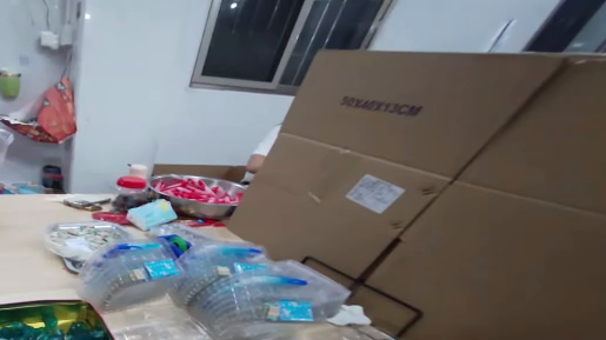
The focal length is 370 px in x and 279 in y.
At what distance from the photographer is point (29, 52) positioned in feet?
5.28

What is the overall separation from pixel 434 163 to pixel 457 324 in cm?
33.7

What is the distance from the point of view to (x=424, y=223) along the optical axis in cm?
77.2

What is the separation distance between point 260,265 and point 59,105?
4.792 ft

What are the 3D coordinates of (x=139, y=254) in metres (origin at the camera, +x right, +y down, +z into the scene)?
(-0.230, 0.161, 0.563)

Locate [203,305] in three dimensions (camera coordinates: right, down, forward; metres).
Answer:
(-0.125, 0.279, 0.581)

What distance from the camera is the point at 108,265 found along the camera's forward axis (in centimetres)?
51.9

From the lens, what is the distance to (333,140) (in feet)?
2.99

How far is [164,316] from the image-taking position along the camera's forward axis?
56.5 cm

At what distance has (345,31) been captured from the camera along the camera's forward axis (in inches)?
122.83

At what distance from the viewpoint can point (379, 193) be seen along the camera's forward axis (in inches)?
32.66

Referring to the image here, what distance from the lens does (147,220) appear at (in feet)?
3.06

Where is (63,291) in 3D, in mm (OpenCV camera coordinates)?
(-376, 259, 535)

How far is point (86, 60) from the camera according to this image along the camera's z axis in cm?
162.3
